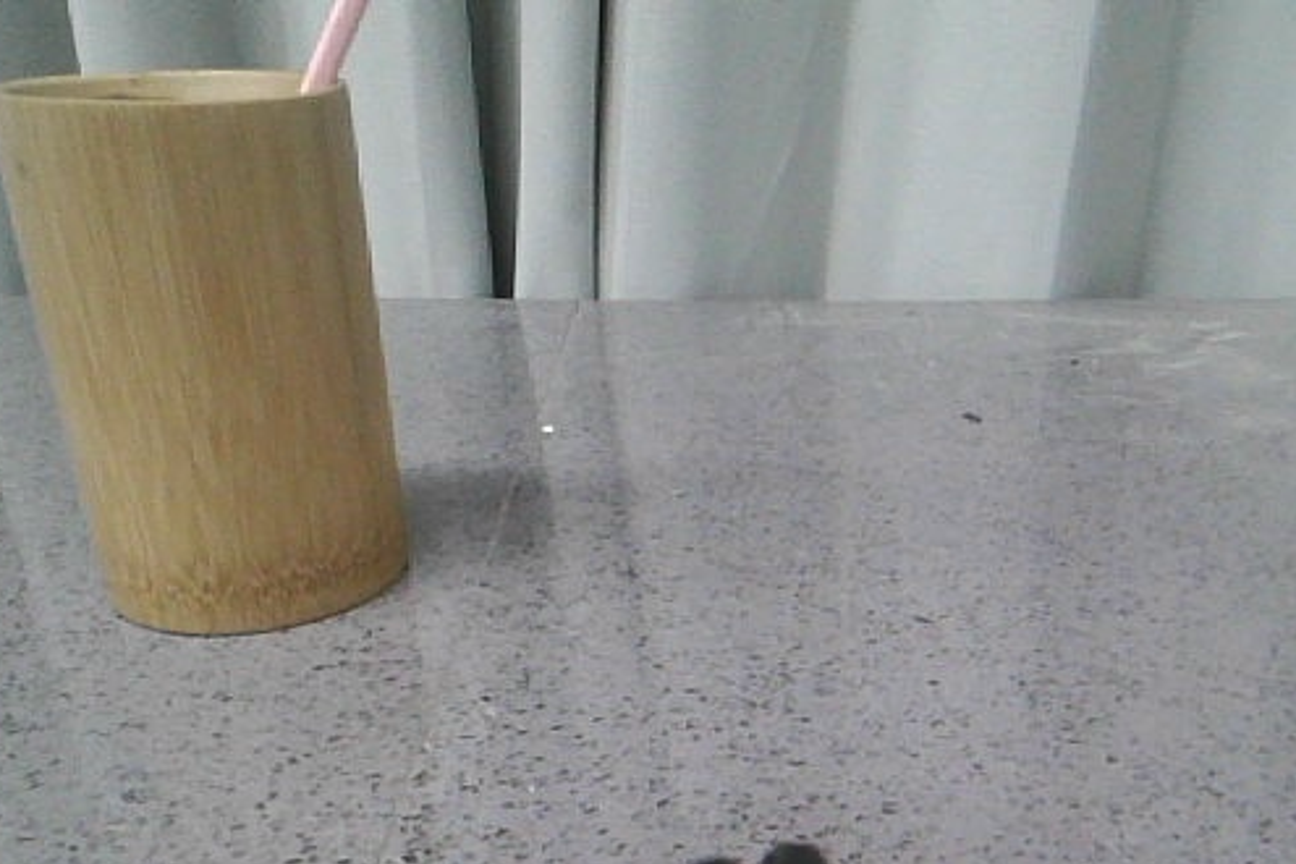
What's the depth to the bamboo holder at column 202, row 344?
Roughly 29.6 centimeters.
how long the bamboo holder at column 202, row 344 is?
Roughly 14.8 centimeters.
